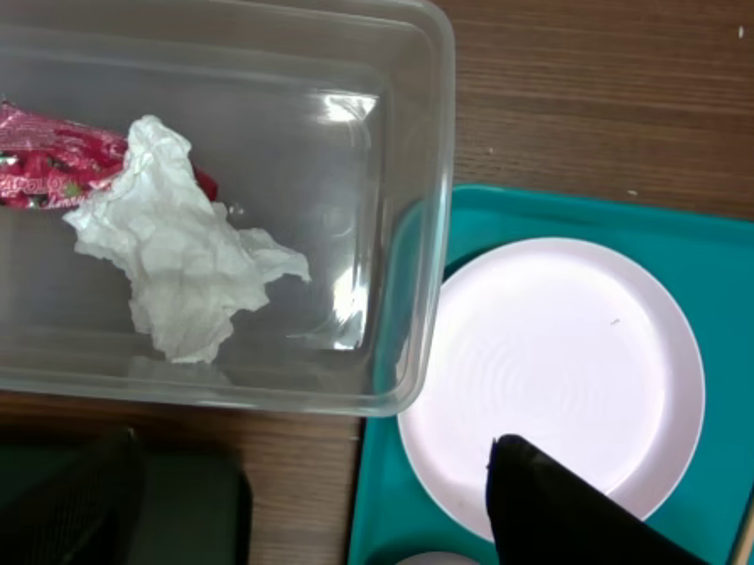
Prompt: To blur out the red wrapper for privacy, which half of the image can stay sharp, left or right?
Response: Right

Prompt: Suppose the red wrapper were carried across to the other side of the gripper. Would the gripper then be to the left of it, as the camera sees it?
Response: Yes

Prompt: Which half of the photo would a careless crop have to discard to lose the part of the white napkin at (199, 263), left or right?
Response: Left

